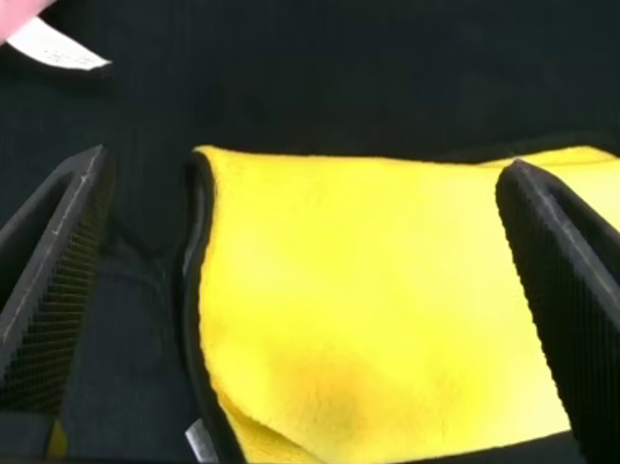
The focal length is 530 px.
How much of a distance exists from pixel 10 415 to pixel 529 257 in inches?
4.23

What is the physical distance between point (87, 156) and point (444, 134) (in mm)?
218

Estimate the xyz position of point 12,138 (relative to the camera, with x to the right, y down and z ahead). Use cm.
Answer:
(-14.0, -4.5, 23.4)

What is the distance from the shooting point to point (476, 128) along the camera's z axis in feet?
0.990

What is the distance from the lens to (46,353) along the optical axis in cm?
8.7

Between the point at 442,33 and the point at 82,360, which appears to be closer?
the point at 82,360

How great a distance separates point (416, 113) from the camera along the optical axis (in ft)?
0.963

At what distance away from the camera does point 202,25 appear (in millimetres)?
272

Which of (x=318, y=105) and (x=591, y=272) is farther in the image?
(x=318, y=105)

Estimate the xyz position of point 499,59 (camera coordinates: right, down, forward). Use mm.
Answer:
(106, -98, 316)

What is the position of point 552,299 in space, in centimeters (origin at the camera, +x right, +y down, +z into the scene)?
(4.9, 1.4, 11.4)

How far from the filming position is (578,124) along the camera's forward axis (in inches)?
12.61

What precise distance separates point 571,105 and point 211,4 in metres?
0.211

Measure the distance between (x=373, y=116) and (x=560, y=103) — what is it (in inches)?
4.49

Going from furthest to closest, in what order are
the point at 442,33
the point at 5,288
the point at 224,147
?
1. the point at 442,33
2. the point at 224,147
3. the point at 5,288

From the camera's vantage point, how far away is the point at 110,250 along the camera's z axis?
0.235m

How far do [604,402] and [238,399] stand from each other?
0.145m

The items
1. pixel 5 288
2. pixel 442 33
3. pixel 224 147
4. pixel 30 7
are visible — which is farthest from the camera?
pixel 442 33

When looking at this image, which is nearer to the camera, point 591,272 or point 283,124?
point 591,272

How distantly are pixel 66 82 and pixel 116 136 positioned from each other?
0.123 ft

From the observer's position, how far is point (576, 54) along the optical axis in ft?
1.087

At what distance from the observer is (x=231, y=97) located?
0.877ft

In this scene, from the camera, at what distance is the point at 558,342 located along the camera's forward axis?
4.40 inches
